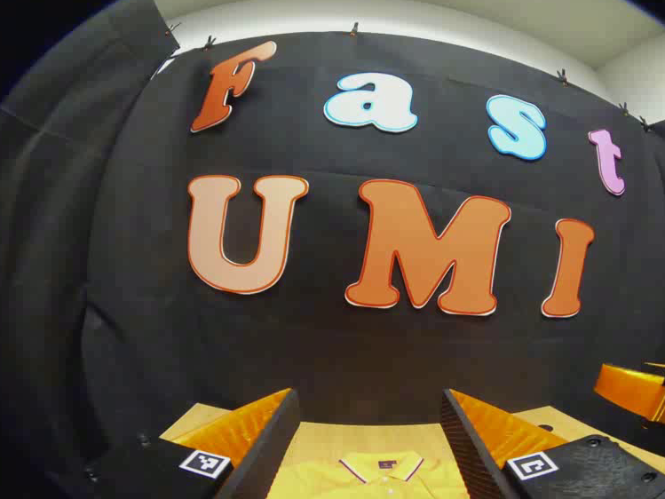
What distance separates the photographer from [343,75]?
678mm

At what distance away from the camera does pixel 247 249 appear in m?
0.660

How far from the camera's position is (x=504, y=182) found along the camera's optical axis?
62.0 centimetres

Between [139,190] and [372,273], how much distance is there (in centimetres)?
68.4

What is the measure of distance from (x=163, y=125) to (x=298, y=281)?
2.266 ft

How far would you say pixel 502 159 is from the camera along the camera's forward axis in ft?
2.049

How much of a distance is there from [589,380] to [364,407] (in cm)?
79.6

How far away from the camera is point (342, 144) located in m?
0.660

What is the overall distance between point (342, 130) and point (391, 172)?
18.1 centimetres

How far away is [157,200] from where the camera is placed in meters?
0.664

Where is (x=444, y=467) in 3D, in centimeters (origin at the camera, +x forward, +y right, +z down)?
(39.0, 21.6, 51.8)

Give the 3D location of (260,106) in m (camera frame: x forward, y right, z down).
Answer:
(0.688, -0.214, -0.457)

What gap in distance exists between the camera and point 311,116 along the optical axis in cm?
67.3

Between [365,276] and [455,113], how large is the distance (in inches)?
21.86

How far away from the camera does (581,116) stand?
1.969 ft

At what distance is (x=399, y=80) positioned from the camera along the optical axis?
0.660m

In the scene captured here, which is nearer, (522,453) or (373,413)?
(522,453)

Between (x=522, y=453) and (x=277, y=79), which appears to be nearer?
(x=522, y=453)

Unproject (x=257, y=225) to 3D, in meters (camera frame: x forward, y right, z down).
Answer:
(0.661, -0.179, -0.068)

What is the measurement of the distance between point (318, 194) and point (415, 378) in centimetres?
56.9
